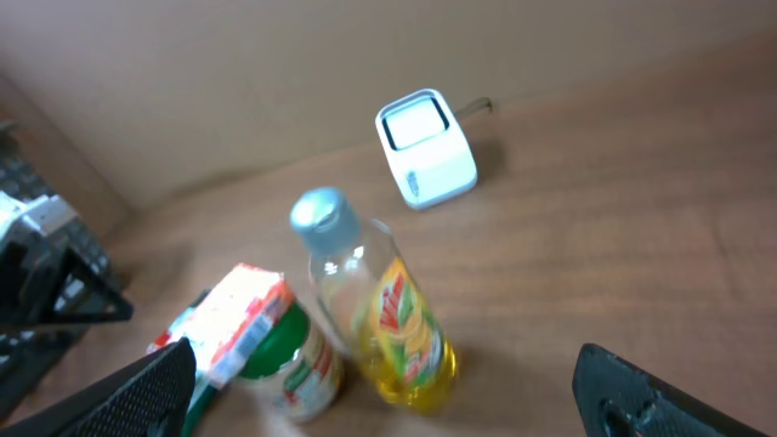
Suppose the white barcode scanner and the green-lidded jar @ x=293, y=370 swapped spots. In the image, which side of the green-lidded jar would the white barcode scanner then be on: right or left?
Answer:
left
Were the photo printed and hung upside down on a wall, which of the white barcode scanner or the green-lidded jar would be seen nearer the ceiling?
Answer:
the green-lidded jar
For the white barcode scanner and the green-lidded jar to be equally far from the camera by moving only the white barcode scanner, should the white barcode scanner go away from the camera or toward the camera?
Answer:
toward the camera
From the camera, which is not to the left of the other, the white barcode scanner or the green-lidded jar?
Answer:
the white barcode scanner
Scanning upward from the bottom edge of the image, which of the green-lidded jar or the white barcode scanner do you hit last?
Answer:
the white barcode scanner
